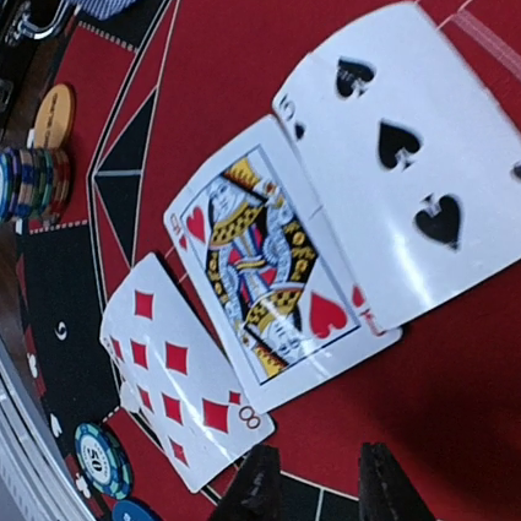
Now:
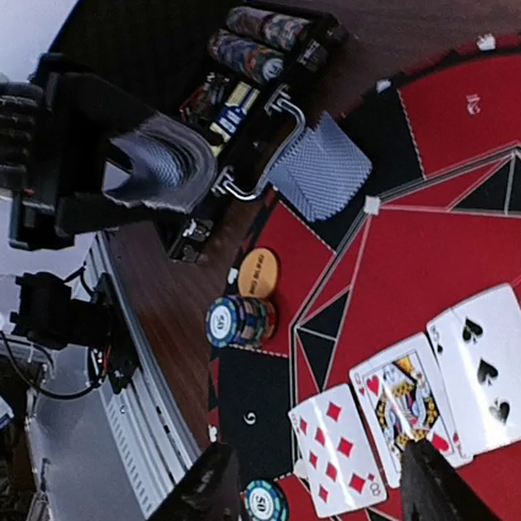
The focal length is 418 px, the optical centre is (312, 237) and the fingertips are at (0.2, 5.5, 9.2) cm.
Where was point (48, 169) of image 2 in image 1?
out of view
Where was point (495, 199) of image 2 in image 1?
out of view
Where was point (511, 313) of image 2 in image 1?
[425, 38]
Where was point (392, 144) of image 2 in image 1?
out of view
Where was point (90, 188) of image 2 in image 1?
out of view
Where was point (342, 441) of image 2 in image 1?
[170, 350]
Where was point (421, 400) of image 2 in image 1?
[278, 231]
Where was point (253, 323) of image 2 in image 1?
[33, 178]
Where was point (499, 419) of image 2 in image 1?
[442, 238]
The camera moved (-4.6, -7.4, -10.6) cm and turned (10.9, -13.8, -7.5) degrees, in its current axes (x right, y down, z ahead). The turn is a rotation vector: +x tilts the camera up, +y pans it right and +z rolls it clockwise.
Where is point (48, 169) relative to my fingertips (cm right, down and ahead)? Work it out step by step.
Same point in image 1: out of view, so can't triangulate
Estimated depth: about 17.0 cm
Right of the camera: about -12.6 cm
Down from the camera: about -3.3 cm
Offset = (right, down, depth) - fingertips = (-12.6, -3.3, 17.0) - (0.2, 5.5, 9.2) = (-12.8, -8.8, 7.8) cm
Between the fingers? no
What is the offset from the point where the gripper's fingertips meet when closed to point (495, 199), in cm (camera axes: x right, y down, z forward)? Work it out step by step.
Same point in image 1: out of view, so can't triangulate
Estimated depth: about 24.1 cm
Right of the camera: about 11.4 cm
Down from the camera: about -2.4 cm
Offset = (right, down, depth) - fingertips = (11.4, -2.4, 24.1) - (0.2, 5.5, 9.2) = (11.2, -7.9, 14.9) cm
Between the fingers? no
